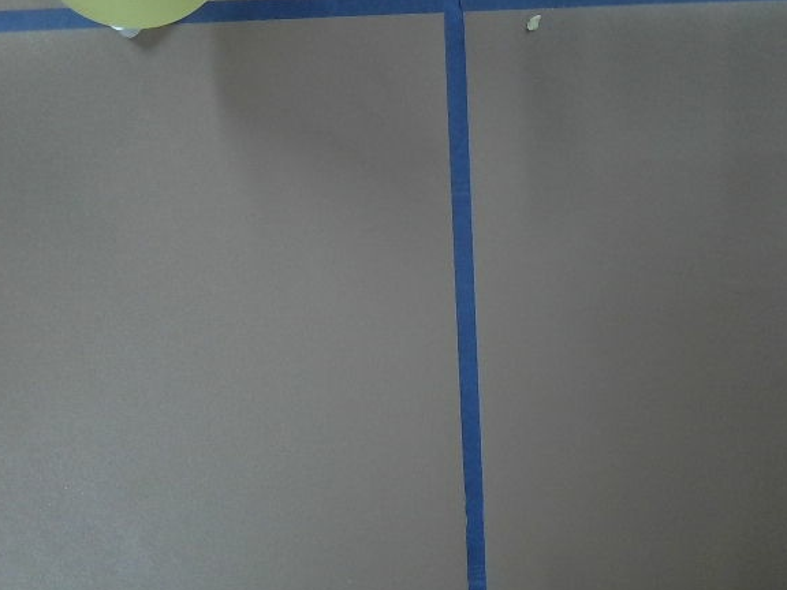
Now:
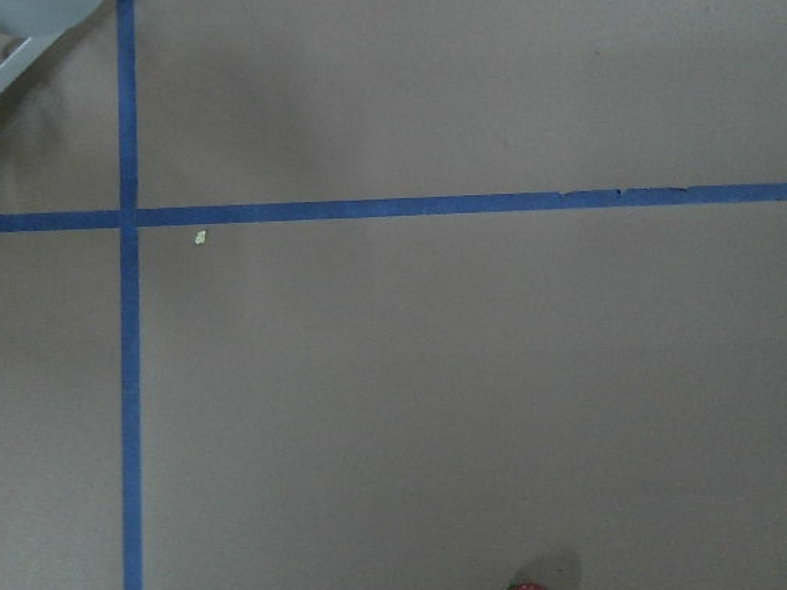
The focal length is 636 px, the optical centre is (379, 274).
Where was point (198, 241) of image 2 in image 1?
[531, 27]
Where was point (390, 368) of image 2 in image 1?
[727, 165]
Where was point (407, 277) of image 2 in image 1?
[748, 68]
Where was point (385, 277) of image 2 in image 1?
[726, 68]
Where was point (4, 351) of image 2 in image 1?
[323, 152]
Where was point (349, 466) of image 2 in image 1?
[683, 267]
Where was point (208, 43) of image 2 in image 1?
out of view
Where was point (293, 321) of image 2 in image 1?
[629, 116]
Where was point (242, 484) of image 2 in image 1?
[576, 287]
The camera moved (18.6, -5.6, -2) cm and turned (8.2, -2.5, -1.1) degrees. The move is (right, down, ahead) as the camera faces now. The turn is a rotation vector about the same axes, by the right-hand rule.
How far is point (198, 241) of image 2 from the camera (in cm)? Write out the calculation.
Match in image 1: (531, 27)
Lens distortion: small
With the camera's turn undone = (531, 27) rotated by (-8.2, 2.5, 1.1) degrees = (557, 128)
Disparity in x = 557 - 198 = 359 px
Pixels from centre = 557 - 379 = 178 px
Depth = (focal length × move right - pixels from centre × move ahead) / disparity = (636 × 18.6 - 178 × (-2)) / 359 = (11829.6 - (-356)) / 359 = 12185.6 / 359 = 33.9 cm
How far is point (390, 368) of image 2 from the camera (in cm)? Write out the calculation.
Match in image 1: (727, 165)
Lens distortion: small
With the camera's turn undone = (727, 165) rotated by (-8.2, 2.5, 1.1) degrees = (760, 263)
Disparity in x = 760 - 390 = 370 px
Pixels from centre = 760 - 379 = 381 px
Depth = (focal length × move right - pixels from centre × move ahead) / disparity = (636 × 18.6 - 381 × (-2)) / 370 = (11829.6 - (-762)) / 370 = 12591.6 / 370 = 34.0 cm
